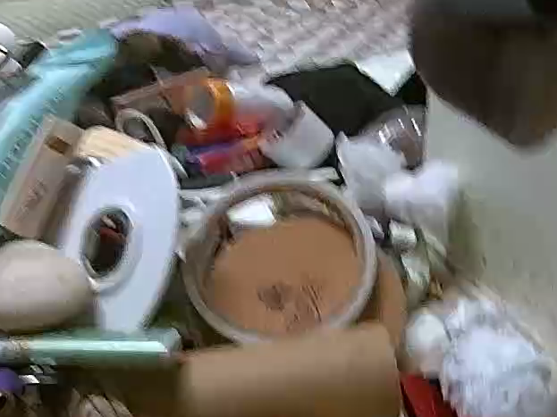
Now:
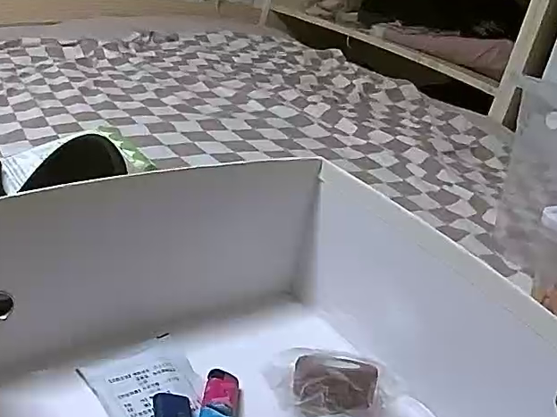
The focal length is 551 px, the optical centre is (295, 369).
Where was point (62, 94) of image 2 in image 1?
[321, 32]
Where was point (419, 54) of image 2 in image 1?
out of view
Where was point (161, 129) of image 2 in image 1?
hidden
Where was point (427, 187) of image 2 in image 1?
out of view
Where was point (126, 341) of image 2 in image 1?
hidden
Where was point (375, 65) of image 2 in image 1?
out of view
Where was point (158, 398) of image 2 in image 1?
out of view
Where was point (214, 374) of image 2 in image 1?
out of view
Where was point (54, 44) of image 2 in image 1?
out of view
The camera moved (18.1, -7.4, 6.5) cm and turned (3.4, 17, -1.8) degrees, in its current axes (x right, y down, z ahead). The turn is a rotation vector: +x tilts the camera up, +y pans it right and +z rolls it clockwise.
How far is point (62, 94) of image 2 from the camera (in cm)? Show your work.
Match in image 1: (321, 32)
Lens distortion: too large to triangulate
Estimated depth ≈ 70.5 cm
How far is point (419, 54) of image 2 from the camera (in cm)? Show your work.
Match in image 1: out of view, so can't triangulate
Estimated depth ≈ 110.2 cm
